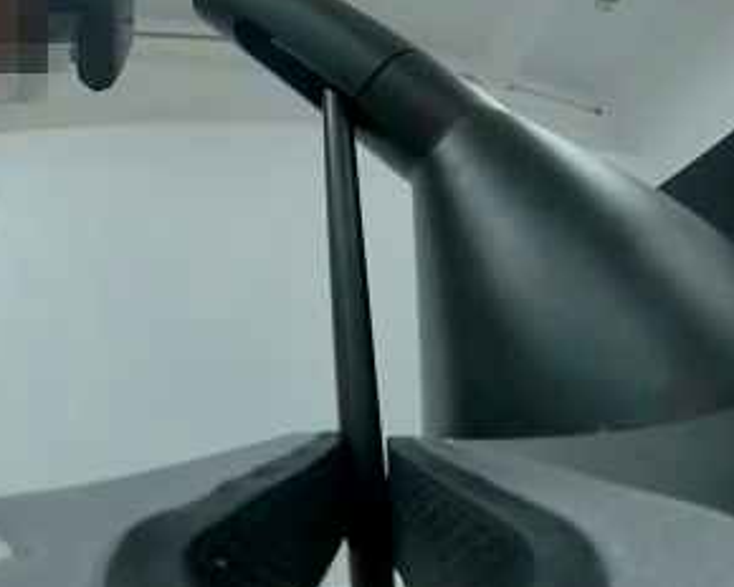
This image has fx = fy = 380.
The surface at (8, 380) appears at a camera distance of 113.5 centimeters.
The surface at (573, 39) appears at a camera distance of 258.4 centimeters.
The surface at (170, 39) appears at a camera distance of 214.6 centimeters.
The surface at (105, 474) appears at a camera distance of 111.8 centimeters.
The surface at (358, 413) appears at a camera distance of 11.9 centimeters.
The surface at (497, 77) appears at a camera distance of 285.1 centimeters.
